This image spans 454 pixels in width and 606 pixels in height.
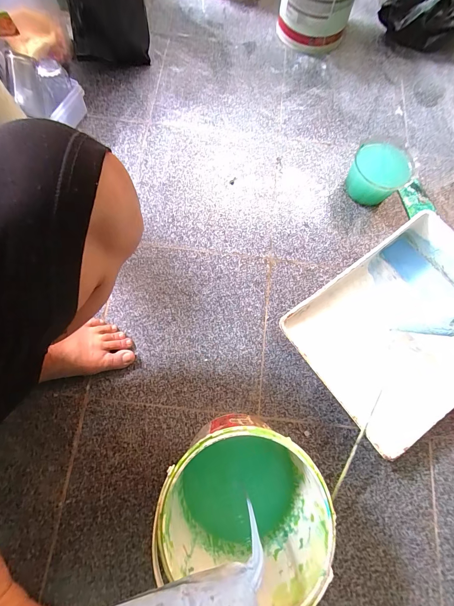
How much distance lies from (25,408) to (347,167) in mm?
795

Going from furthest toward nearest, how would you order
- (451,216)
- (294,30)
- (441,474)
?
1. (294,30)
2. (451,216)
3. (441,474)

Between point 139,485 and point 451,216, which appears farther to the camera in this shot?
point 451,216

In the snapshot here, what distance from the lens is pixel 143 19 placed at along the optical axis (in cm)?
58.1

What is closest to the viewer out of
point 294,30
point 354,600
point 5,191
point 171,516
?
point 5,191

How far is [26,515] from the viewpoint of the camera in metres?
0.451

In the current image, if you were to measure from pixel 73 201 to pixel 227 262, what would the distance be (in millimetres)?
401

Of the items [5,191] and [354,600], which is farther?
[354,600]

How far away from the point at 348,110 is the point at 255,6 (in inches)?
16.15

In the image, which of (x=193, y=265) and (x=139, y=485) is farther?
(x=193, y=265)

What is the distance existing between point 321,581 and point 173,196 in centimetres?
64.1

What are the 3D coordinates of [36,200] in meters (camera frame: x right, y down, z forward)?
(-0.123, -0.066, 0.183)

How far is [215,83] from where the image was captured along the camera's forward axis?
2.275 feet

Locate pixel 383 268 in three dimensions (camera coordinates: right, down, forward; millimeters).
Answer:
(310, -67, 561)

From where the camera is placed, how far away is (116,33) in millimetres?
627

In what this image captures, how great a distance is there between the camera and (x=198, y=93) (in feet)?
2.261

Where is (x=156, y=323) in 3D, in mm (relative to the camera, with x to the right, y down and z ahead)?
(-135, 39, 540)

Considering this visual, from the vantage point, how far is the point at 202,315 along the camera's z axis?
0.546 m

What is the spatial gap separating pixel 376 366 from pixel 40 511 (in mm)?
598

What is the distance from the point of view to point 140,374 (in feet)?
1.687

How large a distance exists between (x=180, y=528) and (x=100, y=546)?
0.191 metres

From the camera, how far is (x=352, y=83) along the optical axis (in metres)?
0.706

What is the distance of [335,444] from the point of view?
1.613 ft
